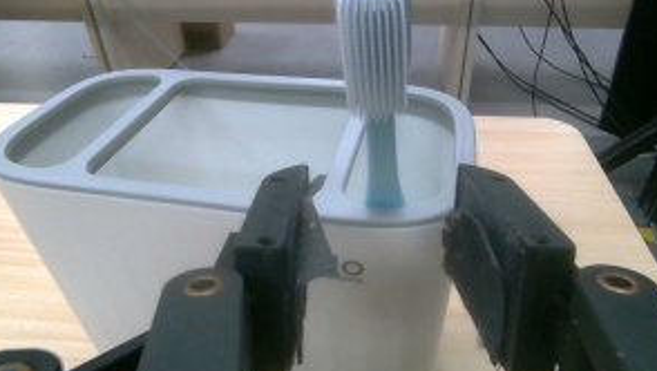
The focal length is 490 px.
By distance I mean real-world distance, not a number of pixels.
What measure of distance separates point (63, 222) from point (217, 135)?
0.077 meters

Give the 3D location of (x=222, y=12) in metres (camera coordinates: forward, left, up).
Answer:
(1.487, 0.326, 0.535)

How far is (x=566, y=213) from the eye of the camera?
0.963 ft

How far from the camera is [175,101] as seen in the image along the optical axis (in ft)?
0.635

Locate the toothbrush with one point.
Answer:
[372,27]

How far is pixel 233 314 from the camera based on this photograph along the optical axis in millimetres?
63

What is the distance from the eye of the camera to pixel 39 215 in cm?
14.8

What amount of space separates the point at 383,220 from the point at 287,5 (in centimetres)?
144.5

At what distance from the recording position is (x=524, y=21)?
4.739ft

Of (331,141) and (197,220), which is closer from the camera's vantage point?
(197,220)

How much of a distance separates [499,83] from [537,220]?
192.4cm

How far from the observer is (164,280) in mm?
153

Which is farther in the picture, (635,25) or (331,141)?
(635,25)

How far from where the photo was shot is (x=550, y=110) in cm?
167.9

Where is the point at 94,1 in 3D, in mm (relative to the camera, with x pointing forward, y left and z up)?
(1501, 726, 575)

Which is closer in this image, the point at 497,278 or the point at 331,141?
the point at 497,278

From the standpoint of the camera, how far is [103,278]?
0.161 metres

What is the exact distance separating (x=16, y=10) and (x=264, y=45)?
37.49 inches
